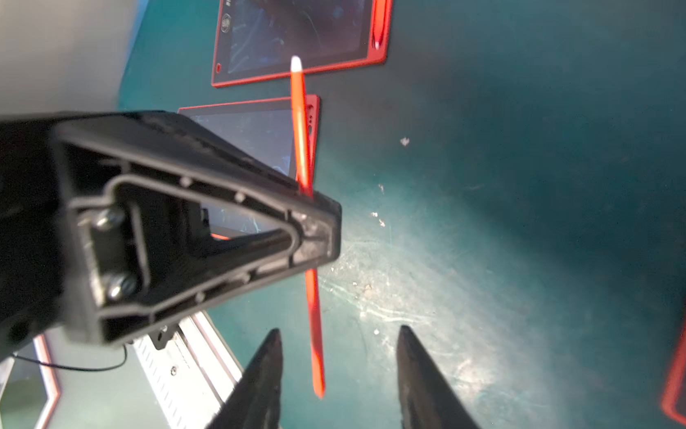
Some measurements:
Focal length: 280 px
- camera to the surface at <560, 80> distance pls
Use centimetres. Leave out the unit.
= 17
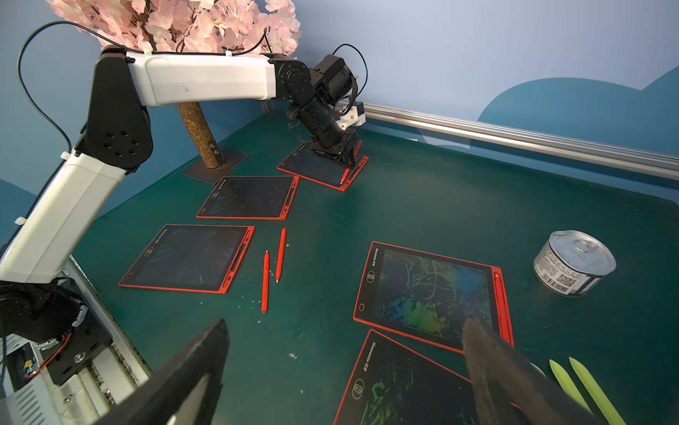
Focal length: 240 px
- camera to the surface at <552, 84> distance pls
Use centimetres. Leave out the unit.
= 50
